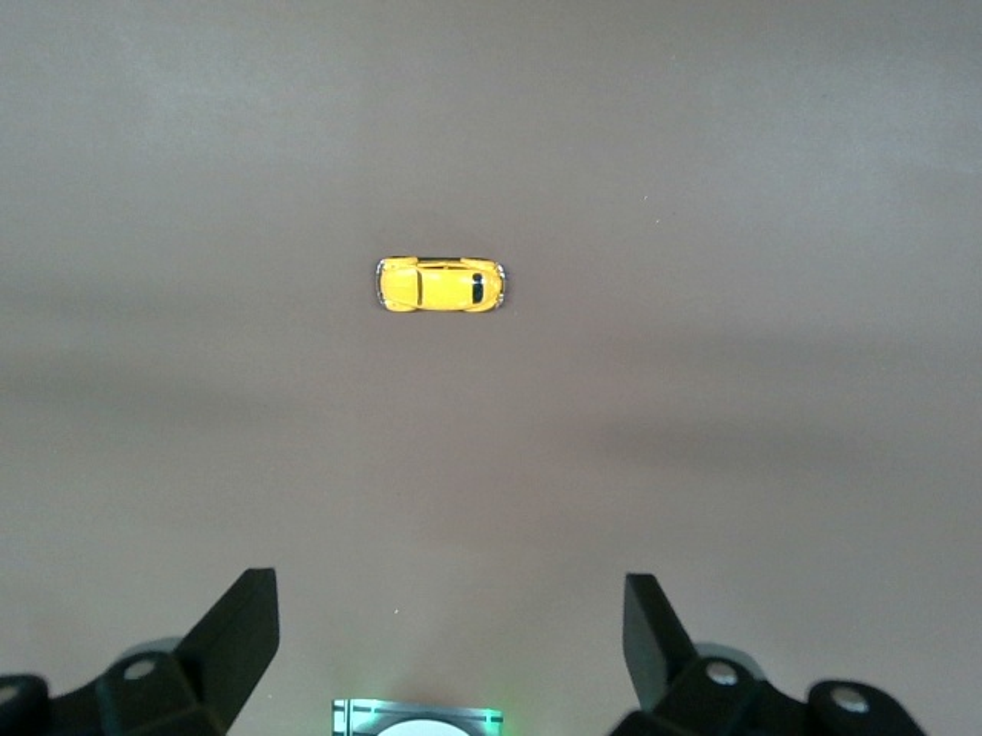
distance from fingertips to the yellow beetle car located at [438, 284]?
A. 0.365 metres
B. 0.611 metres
A
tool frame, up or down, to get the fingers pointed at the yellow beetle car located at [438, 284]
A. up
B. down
A
